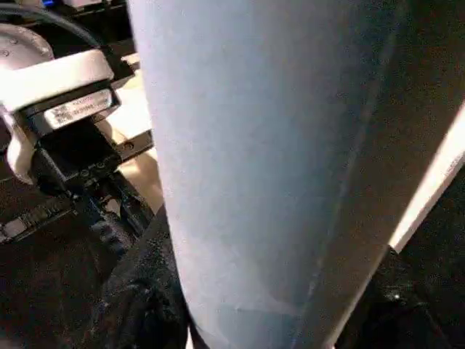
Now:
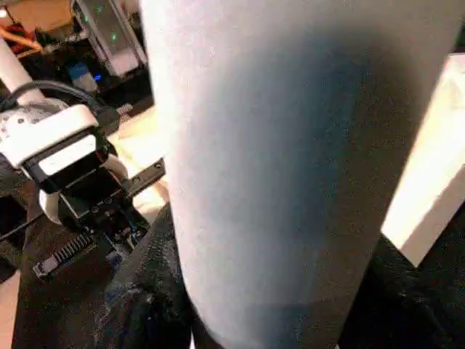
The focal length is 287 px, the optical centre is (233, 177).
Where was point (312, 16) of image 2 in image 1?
out of view
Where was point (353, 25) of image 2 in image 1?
out of view
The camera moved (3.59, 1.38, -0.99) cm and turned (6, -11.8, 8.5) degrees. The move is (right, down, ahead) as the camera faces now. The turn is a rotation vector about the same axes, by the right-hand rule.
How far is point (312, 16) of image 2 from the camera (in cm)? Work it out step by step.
Match in image 1: out of view, so can't triangulate
Estimated depth ~ 3.7 cm
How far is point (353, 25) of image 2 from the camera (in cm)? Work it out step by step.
Match in image 1: out of view, so can't triangulate
Estimated depth ~ 3.7 cm
